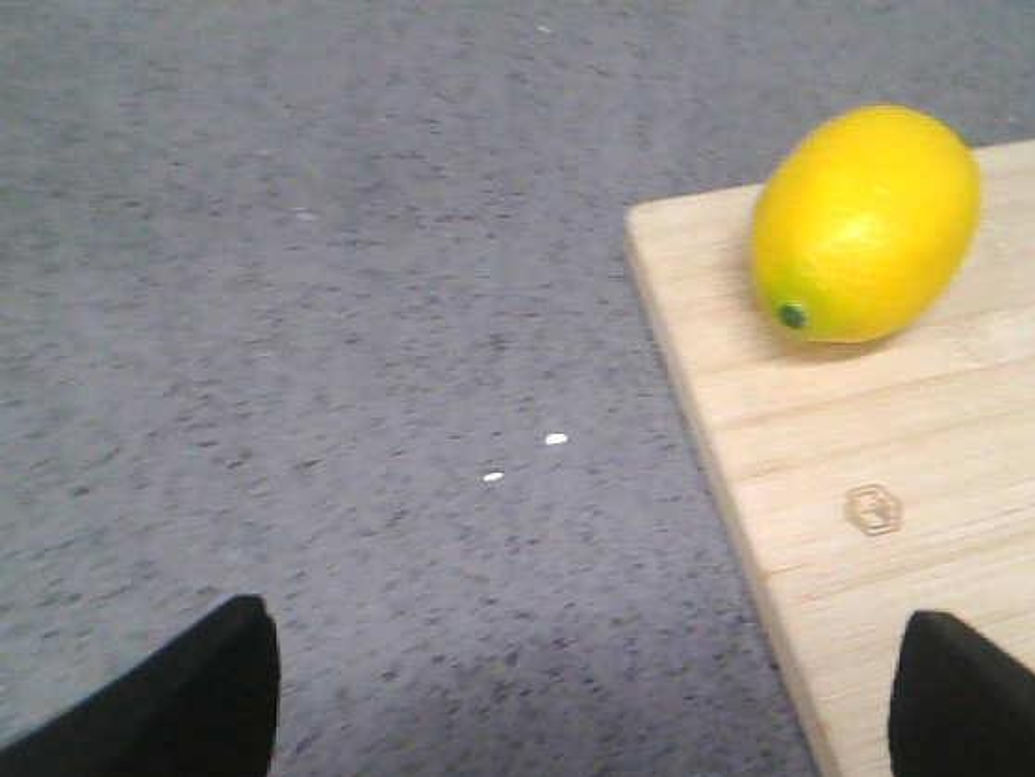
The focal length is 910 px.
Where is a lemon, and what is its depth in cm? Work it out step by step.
Location: (863, 223)
Opposite edges: (773, 316), (955, 134)
Apparent size = √((955 − 773)² + (316 − 134)²) = 257 px
Actual size ≈ 7.7 cm
Depth = focal length × actual size / apparent size = 910 × 7.7 / 257 = 27.3 cm
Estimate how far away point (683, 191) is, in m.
0.369
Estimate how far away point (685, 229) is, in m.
0.333
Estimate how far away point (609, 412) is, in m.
0.311
